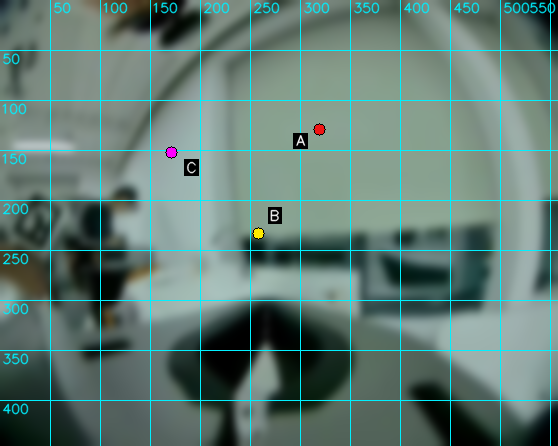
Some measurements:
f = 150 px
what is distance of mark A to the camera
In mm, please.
About 663 mm
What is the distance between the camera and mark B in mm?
About 917 mm
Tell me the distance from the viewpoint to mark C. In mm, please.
About 1032 mm
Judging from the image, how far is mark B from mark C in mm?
About 1020 mm
